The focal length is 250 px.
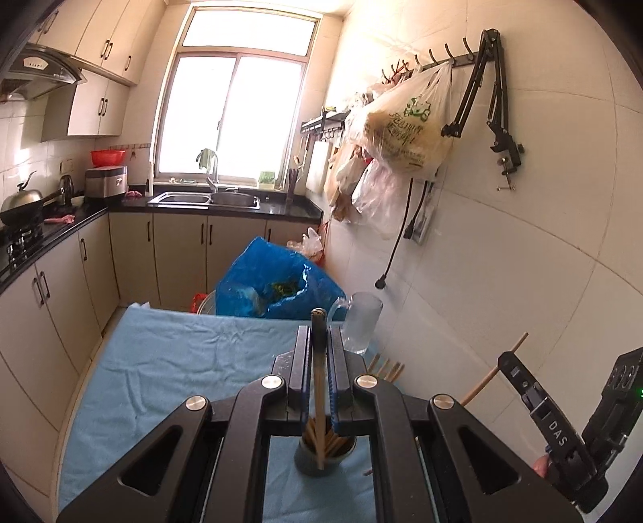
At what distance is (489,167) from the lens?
426 millimetres

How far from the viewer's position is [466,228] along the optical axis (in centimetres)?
50.7

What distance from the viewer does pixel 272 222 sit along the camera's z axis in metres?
1.488

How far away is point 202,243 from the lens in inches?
55.77

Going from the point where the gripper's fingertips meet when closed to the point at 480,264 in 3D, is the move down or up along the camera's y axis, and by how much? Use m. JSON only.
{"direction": "up", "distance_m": 0.045}

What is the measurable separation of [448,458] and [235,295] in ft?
2.755

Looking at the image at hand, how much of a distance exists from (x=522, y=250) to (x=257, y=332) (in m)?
0.642

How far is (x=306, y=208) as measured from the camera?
1.741 metres

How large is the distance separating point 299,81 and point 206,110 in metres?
0.808

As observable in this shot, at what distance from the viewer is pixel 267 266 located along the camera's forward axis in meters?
0.893

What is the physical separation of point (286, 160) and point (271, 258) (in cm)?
130.6

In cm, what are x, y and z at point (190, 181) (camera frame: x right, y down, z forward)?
(-107.2, -73.0, 175.6)

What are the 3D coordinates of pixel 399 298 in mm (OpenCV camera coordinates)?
(254, 92, 757)

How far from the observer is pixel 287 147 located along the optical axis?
6.006 ft

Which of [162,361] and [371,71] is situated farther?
[371,71]

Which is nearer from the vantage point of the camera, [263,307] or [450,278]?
[450,278]

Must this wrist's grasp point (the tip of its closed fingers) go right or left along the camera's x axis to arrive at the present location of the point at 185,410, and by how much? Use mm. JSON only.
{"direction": "left", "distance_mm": 43}

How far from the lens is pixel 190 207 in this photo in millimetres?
1308

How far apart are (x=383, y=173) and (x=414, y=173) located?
0.150 metres

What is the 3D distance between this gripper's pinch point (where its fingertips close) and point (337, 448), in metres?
0.294

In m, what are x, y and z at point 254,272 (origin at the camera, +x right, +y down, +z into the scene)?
(-0.233, 0.012, 0.867)

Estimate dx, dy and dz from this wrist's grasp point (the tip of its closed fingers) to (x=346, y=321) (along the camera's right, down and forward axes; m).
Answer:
(0.067, 0.093, 0.467)

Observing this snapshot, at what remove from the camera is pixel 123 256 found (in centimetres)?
127.8

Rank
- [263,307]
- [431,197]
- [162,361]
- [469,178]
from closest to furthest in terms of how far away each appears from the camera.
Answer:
[162,361]
[469,178]
[431,197]
[263,307]

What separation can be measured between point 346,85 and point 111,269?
6.514 feet

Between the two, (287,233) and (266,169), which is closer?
(287,233)

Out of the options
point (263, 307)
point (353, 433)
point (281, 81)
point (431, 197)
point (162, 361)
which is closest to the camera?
point (353, 433)
